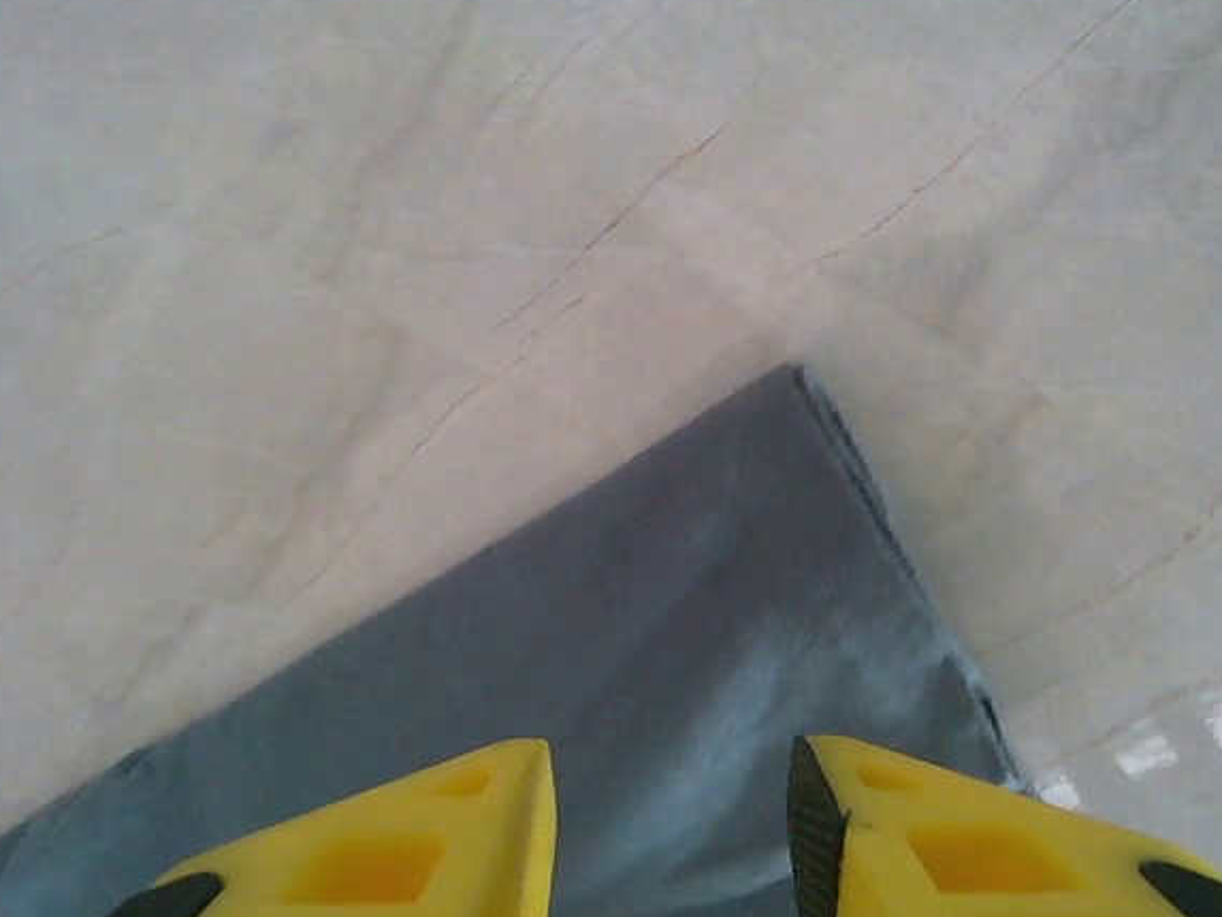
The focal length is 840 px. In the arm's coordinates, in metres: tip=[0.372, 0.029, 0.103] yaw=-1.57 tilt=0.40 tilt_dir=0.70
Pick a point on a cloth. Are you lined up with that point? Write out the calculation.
Cloth: pixel (721, 602)
Spot straight below the gripper: (775, 575)
Gap right in the image: about -0.012 m
Gap up in the image: about -0.007 m
Image right, in the arm's axes = (cos(yaw), sin(yaw)) = (cos(-1.57), sin(-1.57)) = (0.001, -1.000)
Image up, in the arm's axes = (-sin(yaw), cos(yaw)) = (1.000, 0.001)
Move = gap right * image right + gap up * image up = -0.012 * (0.001, -1.000) + (-0.007) * (1.000, 0.001) = (-0.007, 0.012) m
New position = tip + move = (0.372, 0.029) + (-0.007, 0.012) = (0.365, 0.041) m
Length of the move = sqrt((-0.007)^2 + 0.012^2) = 0.014 m
Lined up (within 0.02 m)? 0.014 < 0.02, so yes
